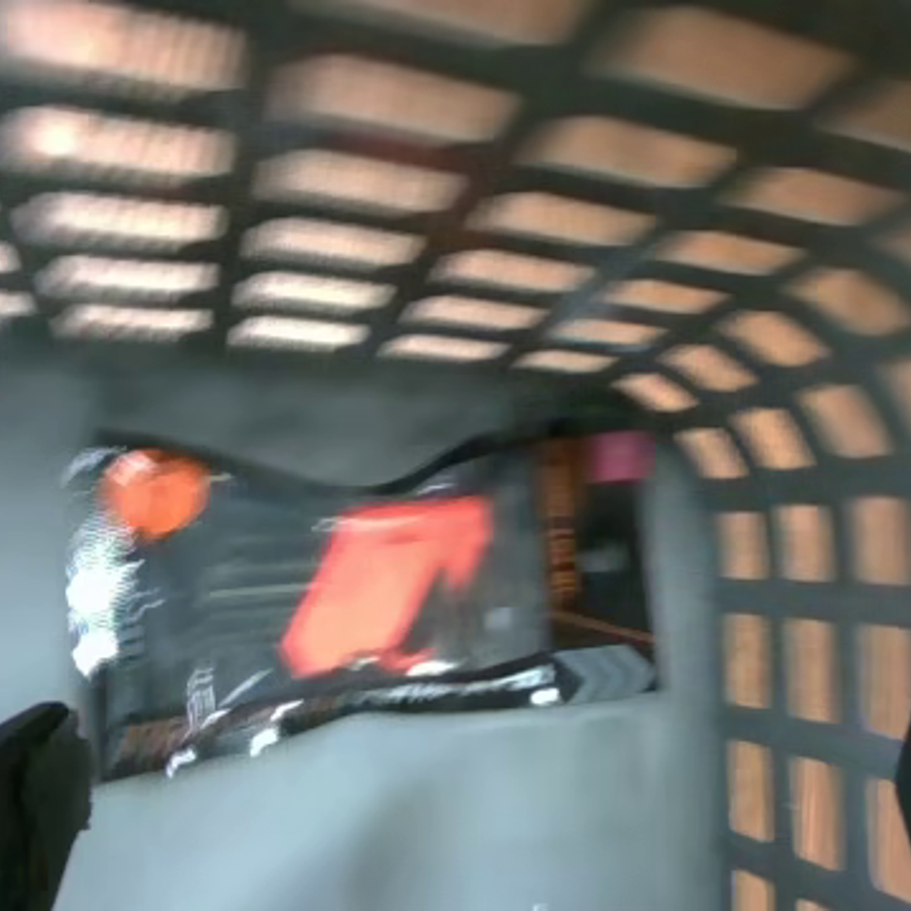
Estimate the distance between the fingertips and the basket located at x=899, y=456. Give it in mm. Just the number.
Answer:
163
